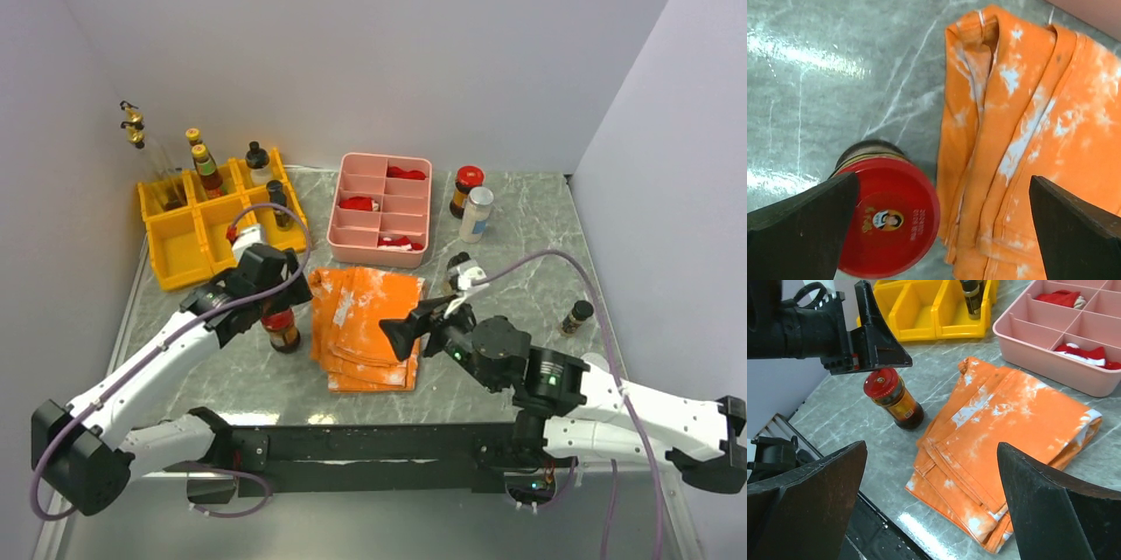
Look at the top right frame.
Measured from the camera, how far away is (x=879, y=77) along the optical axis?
28.6cm

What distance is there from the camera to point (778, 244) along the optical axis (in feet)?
0.290

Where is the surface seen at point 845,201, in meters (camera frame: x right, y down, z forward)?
(-0.040, 0.028, 0.140)

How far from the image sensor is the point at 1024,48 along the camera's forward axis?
256mm

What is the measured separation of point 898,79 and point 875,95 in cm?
2.6

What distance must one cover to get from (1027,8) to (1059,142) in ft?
0.465

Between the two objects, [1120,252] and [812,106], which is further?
[812,106]

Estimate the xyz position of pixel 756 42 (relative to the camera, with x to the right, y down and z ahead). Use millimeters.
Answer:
(-146, -81, 261)

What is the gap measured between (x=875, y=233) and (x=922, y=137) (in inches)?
5.94

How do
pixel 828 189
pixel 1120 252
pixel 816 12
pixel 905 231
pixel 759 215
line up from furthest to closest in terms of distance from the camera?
pixel 816 12 > pixel 905 231 > pixel 828 189 > pixel 759 215 > pixel 1120 252

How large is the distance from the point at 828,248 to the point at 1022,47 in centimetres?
21.4

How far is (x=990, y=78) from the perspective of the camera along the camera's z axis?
264mm

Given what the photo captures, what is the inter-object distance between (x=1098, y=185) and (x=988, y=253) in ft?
0.468

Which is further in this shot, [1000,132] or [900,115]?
[900,115]

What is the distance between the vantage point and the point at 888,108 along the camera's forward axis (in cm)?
29.0

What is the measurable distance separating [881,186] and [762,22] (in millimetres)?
195

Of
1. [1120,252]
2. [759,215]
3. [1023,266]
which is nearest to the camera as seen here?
[1120,252]

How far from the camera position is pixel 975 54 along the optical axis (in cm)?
28.3

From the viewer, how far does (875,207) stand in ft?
0.517

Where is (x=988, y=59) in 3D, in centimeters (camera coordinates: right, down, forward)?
(5.1, -7.4, 28.2)

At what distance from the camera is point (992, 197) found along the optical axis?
278 millimetres

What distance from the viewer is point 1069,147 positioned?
30.3 cm

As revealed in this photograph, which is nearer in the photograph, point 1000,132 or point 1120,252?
point 1120,252
